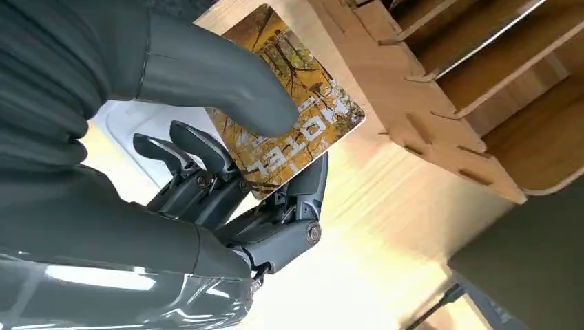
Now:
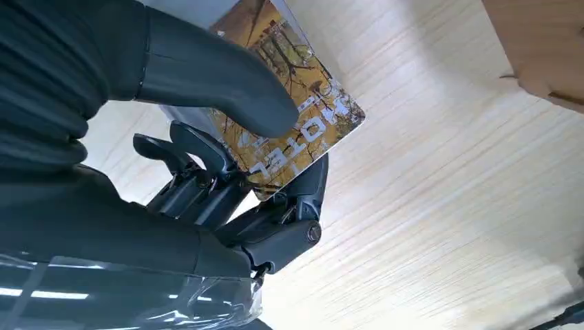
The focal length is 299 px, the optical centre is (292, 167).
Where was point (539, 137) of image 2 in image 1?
[408, 171]
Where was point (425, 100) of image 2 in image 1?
[334, 151]
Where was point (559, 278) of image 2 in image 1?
[438, 270]
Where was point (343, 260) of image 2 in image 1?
[286, 278]
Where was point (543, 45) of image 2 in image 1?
[395, 119]
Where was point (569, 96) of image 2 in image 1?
[414, 148]
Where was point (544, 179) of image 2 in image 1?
[416, 199]
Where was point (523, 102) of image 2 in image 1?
[395, 149]
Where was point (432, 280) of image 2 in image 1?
[355, 285]
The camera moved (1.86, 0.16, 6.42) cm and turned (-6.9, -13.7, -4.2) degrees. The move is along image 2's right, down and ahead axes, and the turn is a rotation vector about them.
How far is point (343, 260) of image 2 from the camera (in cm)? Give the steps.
Same point in image 1: (286, 278)
Lens distortion: small
Without the rotation = (286, 278) rotated by (6.9, 13.7, 4.2) degrees = (351, 242)
Shift in y = 242 − 260 = -18 px
Pixels from centre = 242 − 167 = 75 px
Depth = (focal length × move down − pixels from centre × move ahead) ÷ shift = (299 × 0.16 − 75 × 6.42) ÷ (-18) = (47.84 − 481.5) ÷ (-18) = -433.66 ÷ (-18) = 24.1 cm
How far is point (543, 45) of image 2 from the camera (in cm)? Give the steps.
Same point in image 1: (395, 119)
Lens distortion: small
Without the rotation = (395, 119) rotated by (6.9, 13.7, 4.2) degrees = (494, 84)
Shift in x = 494 − 543 = -49 px
Pixels from centre = 494 − 292 = 202 px
Depth = (focal length × move right − pixels from centre × move ahead) ÷ shift = (299 × 1.86 − 202 × 6.42) ÷ (-49) = (556.14 − 1296.84) ÷ (-49) = -740.7 ÷ (-49) = 15.1 cm
